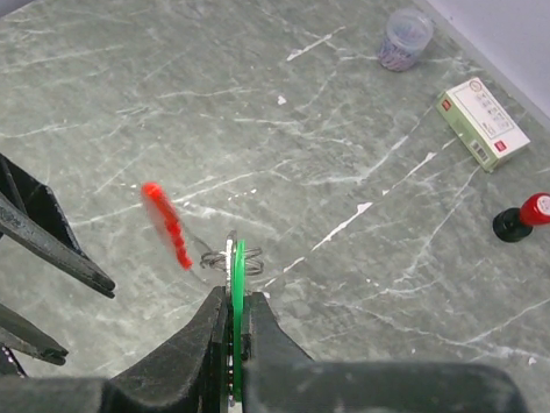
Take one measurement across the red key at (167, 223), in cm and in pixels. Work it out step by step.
Physical span: about 11.8 cm
Edges: (147, 183), (190, 269)
Apparent span = sqrt((190 - 147)^2 + (269 - 183)^2) = 96 px
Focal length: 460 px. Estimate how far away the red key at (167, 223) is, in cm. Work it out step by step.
Depth = focal length * physical span / apparent span = 460 * 11.8 / 96 = 56.5 cm
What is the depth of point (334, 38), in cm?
63.8
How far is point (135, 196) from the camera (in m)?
0.55
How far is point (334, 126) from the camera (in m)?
0.59
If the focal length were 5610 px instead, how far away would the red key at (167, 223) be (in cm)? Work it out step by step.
Depth = focal length * physical span / apparent span = 5610 * 11.8 / 96 = 689.6 cm
